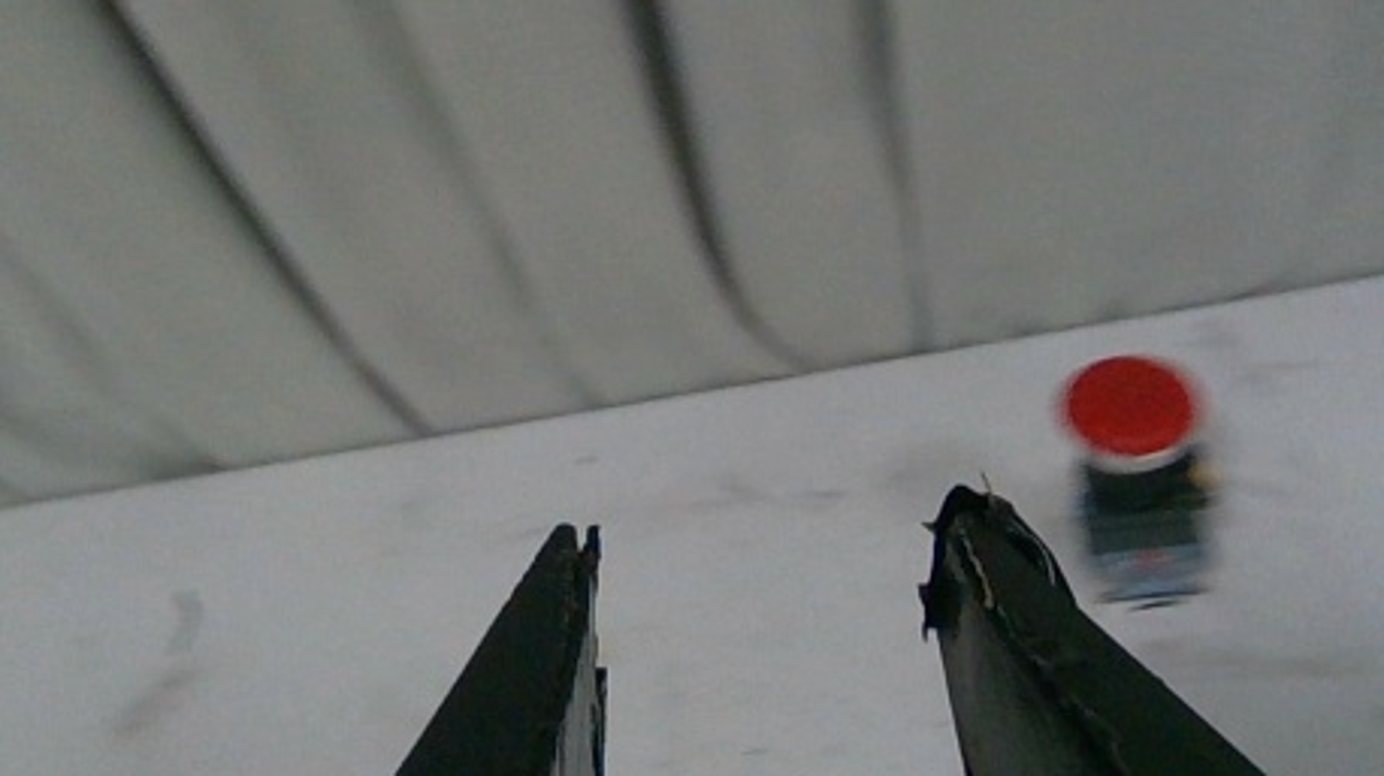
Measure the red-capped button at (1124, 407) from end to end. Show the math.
Physical span ≈ 3.5 cm
Opposite edges: (1065, 407), (1195, 407)
Span in pixels = 1195 − 1065 = 130 px
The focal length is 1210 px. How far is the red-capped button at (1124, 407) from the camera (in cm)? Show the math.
Depth = focal length × physical span / span in pixels = 1210 × 3.5 / 130 = 32.6 cm
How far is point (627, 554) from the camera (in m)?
0.46
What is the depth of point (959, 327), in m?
0.48
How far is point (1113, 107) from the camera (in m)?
0.40
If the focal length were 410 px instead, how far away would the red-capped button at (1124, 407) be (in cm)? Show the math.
Depth = focal length × physical span / span in pixels = 410 × 3.5 / 130 = 11.0 cm
